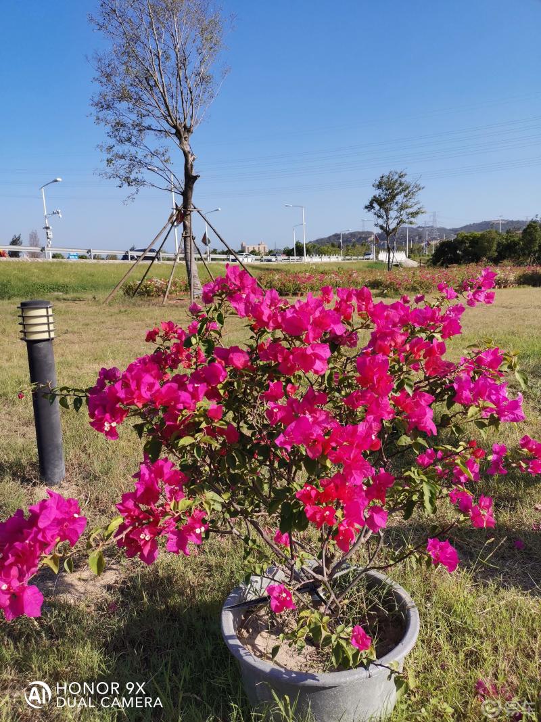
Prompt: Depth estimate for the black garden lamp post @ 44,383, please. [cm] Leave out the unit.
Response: 260.6

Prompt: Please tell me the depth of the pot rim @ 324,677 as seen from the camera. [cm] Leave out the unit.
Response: 187.5

